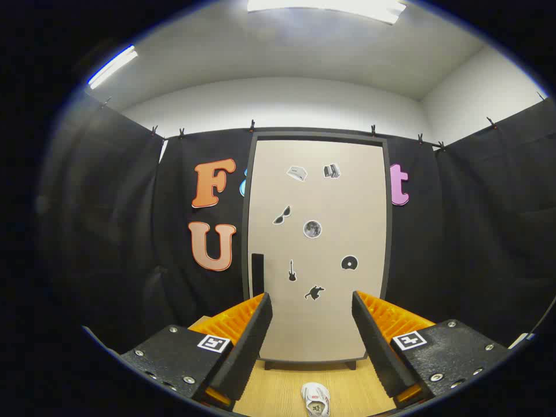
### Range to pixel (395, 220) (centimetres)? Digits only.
97.9

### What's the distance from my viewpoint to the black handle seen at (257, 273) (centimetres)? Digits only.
40.5

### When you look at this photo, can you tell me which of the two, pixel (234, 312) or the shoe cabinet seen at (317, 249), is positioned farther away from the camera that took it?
shoe cabinet seen at (317, 249)

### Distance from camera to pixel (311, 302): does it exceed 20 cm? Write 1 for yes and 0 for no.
1

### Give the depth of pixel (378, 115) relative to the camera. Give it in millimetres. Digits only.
1319

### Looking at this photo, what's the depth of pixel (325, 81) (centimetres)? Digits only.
142.6

